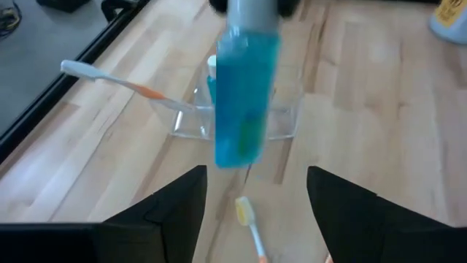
Q1. Is it accurate to tell a viewer of this photo that the orange-and-white toothbrush seen at (x=117, y=80) sits on the right side of the small blue tube seen at (x=244, y=95)?
[1] yes
[2] no
A1. [2] no

Q2. Suppose the orange-and-white toothbrush seen at (x=117, y=80) stays put and the small blue tube seen at (x=244, y=95) is blown away from it. Would the small blue tube seen at (x=244, y=95) drift to the right in the photo?
[1] no
[2] yes
A2. [2] yes

Q3. Applying a synthetic depth-of-field filter focused right near the lens, which would lose more detail, the orange-and-white toothbrush seen at (x=117, y=80) or the small blue tube seen at (x=244, y=95)?
[1] the small blue tube
[2] the orange-and-white toothbrush
A3. [2] the orange-and-white toothbrush

Q4. Suppose one were moved onto the camera's line of sight to the other, both keeping their distances. Which of the small blue tube seen at (x=244, y=95) or the orange-and-white toothbrush seen at (x=117, y=80) would be blocked?
[1] the small blue tube
[2] the orange-and-white toothbrush
A4. [2] the orange-and-white toothbrush

